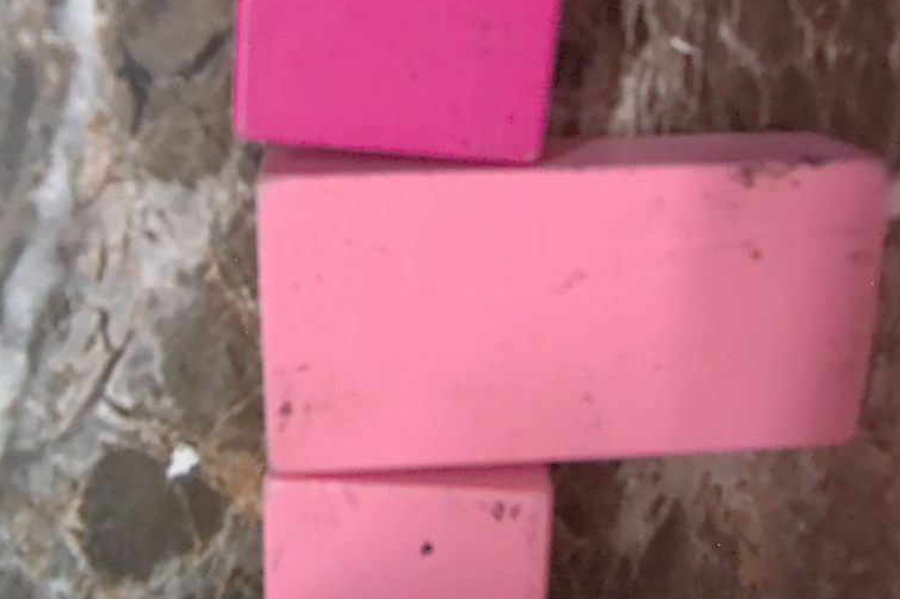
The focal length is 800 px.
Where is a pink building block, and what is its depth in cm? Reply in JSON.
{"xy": [616, 303], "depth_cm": 7.6}
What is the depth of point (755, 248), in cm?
7.6
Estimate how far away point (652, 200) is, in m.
0.074
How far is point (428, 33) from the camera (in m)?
0.070
